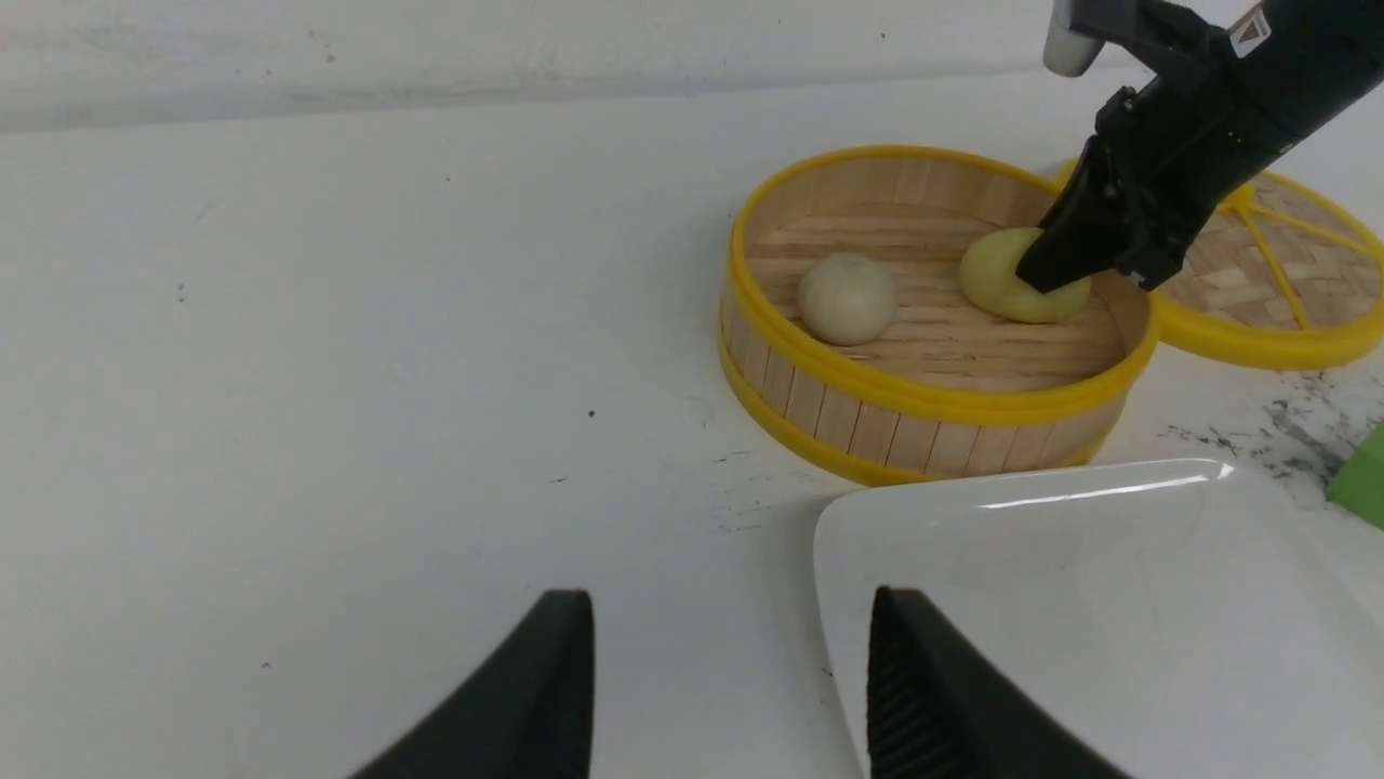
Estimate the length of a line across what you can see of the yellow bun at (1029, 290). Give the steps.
Actual size ≈ 6.1 cm
Edge pixels: (980, 239), (1058, 320)
Size in pixels = sqrt((1058 - 980)^2 + (320 - 239)^2) = 112 px
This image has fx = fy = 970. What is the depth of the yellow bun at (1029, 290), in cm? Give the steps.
Depth = focal length * actual size / size in pixels = 970 * 6.1 / 112 = 52.8 cm
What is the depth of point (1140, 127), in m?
0.443
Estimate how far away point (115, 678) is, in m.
0.384
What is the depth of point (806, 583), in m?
0.441
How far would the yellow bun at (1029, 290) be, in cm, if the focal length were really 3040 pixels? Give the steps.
Depth = focal length * actual size / size in pixels = 3040 * 6.1 / 112 = 165.6 cm
